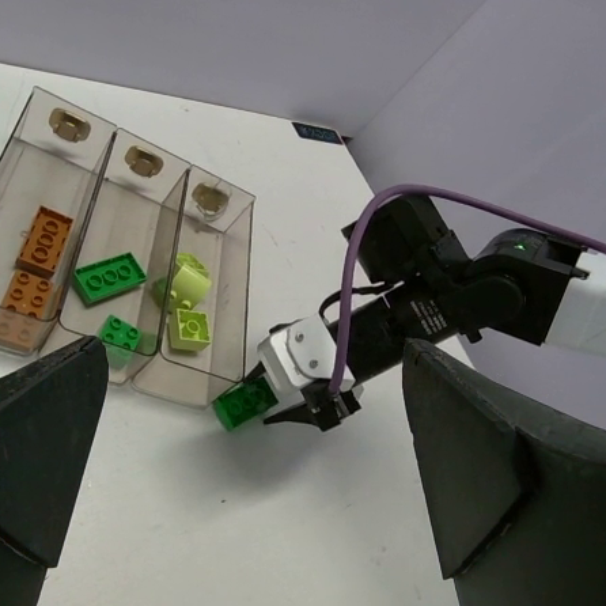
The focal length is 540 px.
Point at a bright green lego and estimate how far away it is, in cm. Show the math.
Location: (243, 401)
Edge pixels: (235, 385), (252, 418)
Size in pixels = √((252 − 235)² + (418 − 385)²) = 37 px
Physical size ≈ 3.5 cm
Distance from the camera = focal length × physical size / size in pixels = 540 × 3.5 / 37 = 51.1 cm
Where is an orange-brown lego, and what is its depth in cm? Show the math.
Location: (44, 245)
Edge pixels: (28, 236), (62, 249)
Size in pixels = √((62 − 28)² + (249 − 236)²) = 36 px
Physical size ≈ 3.0 cm
Distance from the camera = focal length × physical size / size in pixels = 540 × 3.0 / 36 = 45.0 cm
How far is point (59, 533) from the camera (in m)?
0.118
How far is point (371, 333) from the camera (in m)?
0.421
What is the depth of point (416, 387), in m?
0.133
